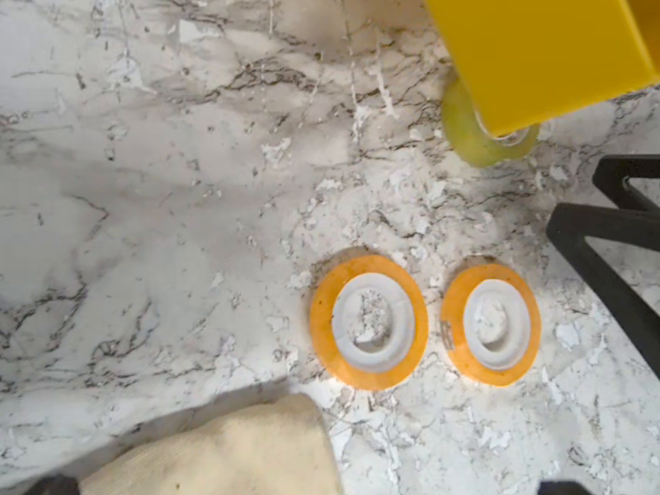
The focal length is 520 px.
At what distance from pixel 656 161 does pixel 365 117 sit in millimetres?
128

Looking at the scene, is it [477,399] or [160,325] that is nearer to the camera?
[160,325]

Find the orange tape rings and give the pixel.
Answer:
(367, 320)

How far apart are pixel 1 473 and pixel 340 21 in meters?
0.222

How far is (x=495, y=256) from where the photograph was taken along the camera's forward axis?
268 millimetres

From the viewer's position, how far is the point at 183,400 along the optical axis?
0.660 ft

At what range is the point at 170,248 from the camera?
204 mm

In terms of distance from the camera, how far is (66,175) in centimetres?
19.1

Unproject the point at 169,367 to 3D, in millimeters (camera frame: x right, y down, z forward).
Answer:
(-62, 43, 200)

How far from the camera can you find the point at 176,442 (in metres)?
0.187

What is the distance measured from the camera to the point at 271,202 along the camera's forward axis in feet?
0.732

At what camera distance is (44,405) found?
0.182 m

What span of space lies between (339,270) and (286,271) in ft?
0.076

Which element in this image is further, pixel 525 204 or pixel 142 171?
pixel 525 204

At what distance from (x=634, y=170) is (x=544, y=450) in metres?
0.133

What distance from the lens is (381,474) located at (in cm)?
23.2

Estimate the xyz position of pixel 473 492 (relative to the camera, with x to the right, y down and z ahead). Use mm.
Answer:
(66, 105, 249)

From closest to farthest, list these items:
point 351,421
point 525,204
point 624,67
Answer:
point 624,67 < point 351,421 < point 525,204
